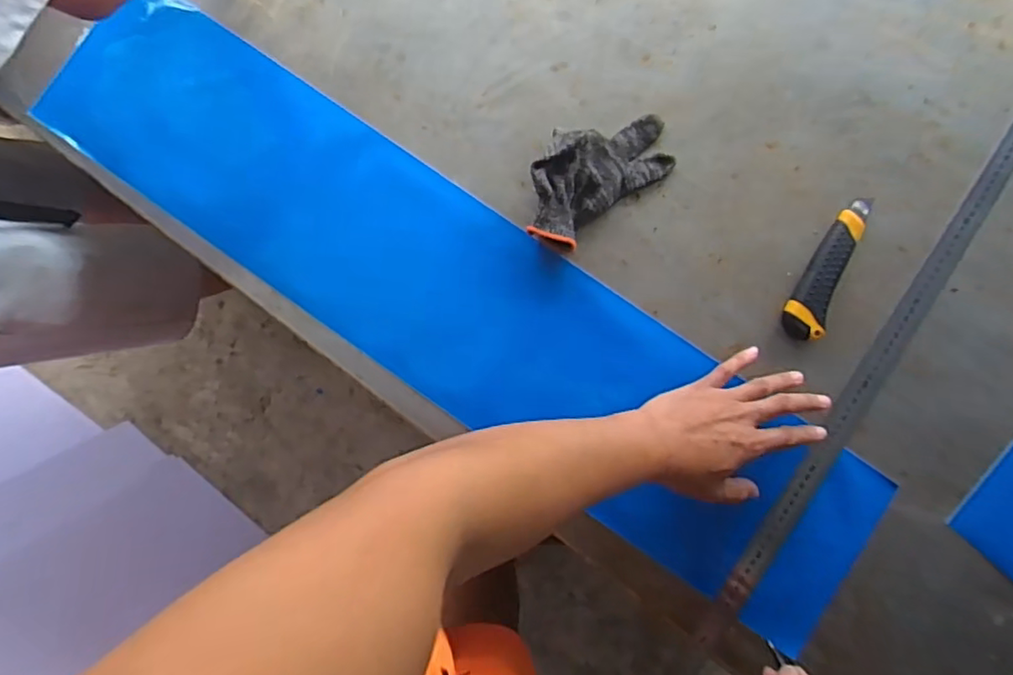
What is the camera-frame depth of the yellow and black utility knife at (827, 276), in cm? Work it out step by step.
Opposite edges: (855, 200), (800, 341)
Real size across the line of sight ≈ 15.3 cm
Apparent size = √((855 - 800)² + (341 - 200)²) = 151 px
Focal length ≈ 600 px
Distance from the camera = focal length · real size / apparent size = 600 · 15.3 / 151 = 60.8 cm
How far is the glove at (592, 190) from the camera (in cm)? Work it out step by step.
Opposite edges: (526, 229), (663, 123)
Real size across the line of sight ≈ 17.7 cm
Apparent size = √((663 - 526)² + (229 - 123)²) = 173 px
Distance from the camera = focal length · real size / apparent size = 600 · 17.7 / 173 = 61.4 cm
